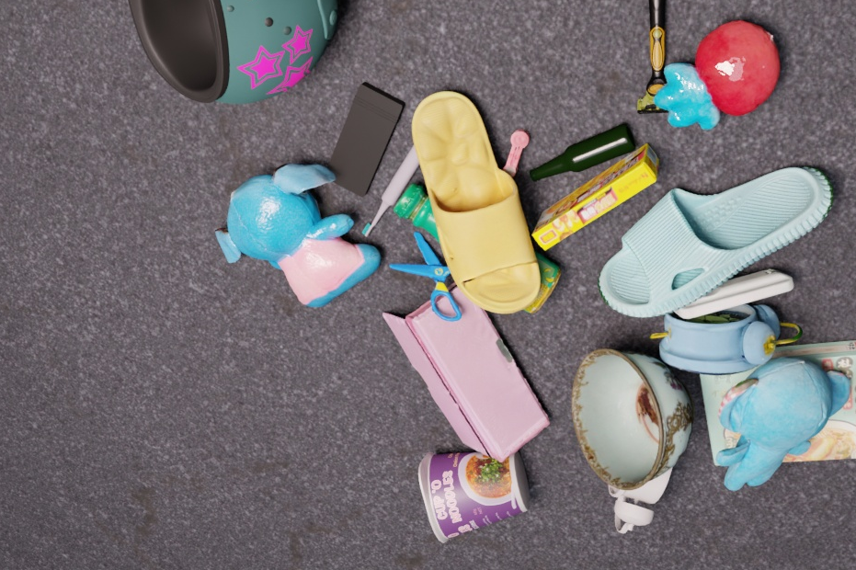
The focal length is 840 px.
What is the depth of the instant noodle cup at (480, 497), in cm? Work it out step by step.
Opposite edges: (422, 497), (528, 497)
Physical size ≈ 14.4 cm
Size in the image = 528 - 422 = 106 px
Distance = focal length · physical size / size in the image = 840 · 14.4 / 106 = 114.1 cm
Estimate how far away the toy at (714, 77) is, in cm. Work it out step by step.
Opposite edges: (667, 119), (773, 39)
Physical size ≈ 13.8 cm
Size in the image = √((773 - 667)² + (119 - 39)²) = 133 px
Distance = focal length · physical size / size in the image = 840 · 13.8 / 133 = 87.2 cm
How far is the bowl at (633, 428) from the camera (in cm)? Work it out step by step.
Opposite edges: (630, 352), (630, 489)
Physical size ≈ 15.9 cm
Size in the image = 489 - 352 = 137 px
Distance = focal length · physical size / size in the image = 840 · 15.9 / 137 = 97.5 cm
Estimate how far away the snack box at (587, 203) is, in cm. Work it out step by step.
Opposite edges: (533, 238), (658, 157)
Physical size ≈ 16.6 cm
Size in the image = √((658 - 533)² + (238 - 157)²) = 149 px
Distance = focal length · physical size / size in the image = 840 · 16.6 / 149 = 93.6 cm
